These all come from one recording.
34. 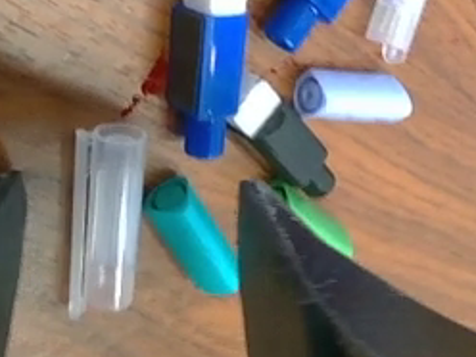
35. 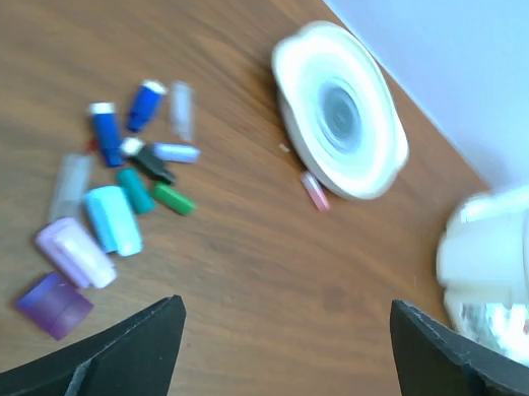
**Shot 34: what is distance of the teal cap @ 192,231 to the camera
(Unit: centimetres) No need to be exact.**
17 cm

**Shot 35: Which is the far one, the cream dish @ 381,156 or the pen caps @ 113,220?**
the cream dish

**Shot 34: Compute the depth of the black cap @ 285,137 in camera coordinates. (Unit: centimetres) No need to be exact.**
17 cm

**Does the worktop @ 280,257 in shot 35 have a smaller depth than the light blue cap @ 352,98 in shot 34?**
no

